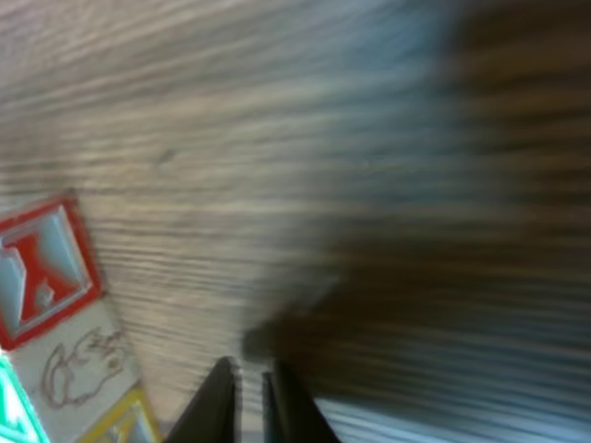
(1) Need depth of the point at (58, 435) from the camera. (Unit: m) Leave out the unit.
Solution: 0.102
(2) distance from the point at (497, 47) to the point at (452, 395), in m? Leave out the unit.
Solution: 0.060
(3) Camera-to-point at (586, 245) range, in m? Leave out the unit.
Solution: 0.066
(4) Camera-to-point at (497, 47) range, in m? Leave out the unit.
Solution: 0.061
